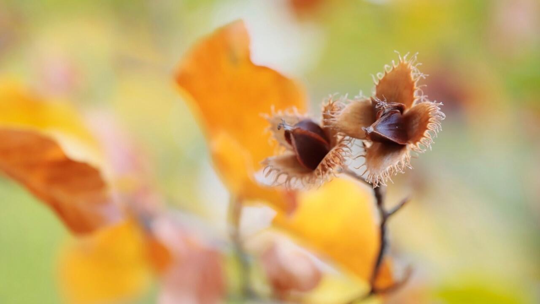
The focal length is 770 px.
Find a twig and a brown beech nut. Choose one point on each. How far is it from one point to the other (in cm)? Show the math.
Twig: pixel (382, 240), depth ≈ 26.6 cm
Brown beech nut: pixel (307, 142), depth ≈ 24.6 cm
Difference across the image ≈ 4.3 cm
Depth difference = 26.6 - 24.6 = 2.0 cm
Total distance = sqrt(difference across the image^2 + depth difference^2) = sqrt(4.3^2 + 2.0^2) = 4.7 cm
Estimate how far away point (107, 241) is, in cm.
41.5
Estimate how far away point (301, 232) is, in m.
0.32
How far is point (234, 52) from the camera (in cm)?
30.7
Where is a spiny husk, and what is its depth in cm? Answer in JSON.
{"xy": [290, 163], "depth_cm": 25.3}
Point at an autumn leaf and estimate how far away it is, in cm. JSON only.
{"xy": [236, 107], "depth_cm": 31.4}
